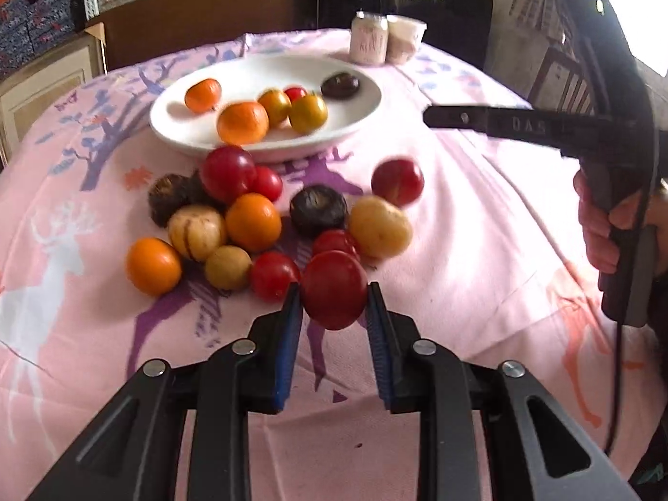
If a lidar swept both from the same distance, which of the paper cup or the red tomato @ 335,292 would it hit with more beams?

the paper cup

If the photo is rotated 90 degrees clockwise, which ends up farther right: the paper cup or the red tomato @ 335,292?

the paper cup

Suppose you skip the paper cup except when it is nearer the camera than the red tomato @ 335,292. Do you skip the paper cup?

yes

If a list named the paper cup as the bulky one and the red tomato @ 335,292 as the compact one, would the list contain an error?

no

